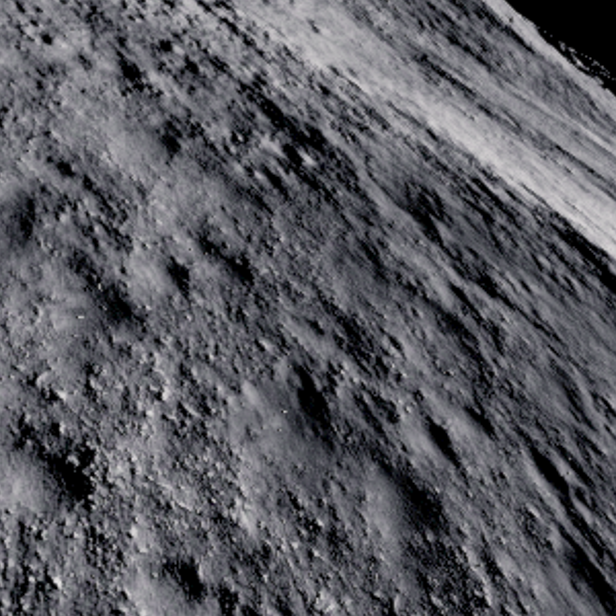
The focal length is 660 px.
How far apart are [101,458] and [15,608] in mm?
1437

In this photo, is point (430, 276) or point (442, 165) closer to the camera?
point (430, 276)

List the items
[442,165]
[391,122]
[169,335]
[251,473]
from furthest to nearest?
[391,122], [442,165], [169,335], [251,473]

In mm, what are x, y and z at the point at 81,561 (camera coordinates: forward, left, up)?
(5608, 1796, -1994)

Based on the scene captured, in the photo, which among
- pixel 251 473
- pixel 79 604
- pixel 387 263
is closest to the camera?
pixel 79 604

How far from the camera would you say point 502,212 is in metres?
17.7

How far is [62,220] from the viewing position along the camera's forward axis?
8.35 meters

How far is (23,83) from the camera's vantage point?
10369 mm

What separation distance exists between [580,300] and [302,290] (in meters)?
8.32

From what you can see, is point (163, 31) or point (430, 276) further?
point (163, 31)

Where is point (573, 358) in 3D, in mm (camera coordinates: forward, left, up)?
(12592, -5172, -924)

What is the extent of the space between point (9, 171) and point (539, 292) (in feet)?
35.4

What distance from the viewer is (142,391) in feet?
23.3

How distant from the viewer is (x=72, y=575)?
18.1 ft

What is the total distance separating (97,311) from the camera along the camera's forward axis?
24.8ft

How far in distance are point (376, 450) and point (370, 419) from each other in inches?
18.1

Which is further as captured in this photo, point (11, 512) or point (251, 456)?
point (251, 456)

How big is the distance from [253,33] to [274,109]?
7451 millimetres

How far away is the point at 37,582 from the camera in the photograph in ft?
17.6

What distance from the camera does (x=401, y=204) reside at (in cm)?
1448

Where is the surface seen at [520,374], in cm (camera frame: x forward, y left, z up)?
(1110, -363, -108)

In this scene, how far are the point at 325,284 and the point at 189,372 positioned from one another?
3.32m

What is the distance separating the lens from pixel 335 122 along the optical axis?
16.9 meters
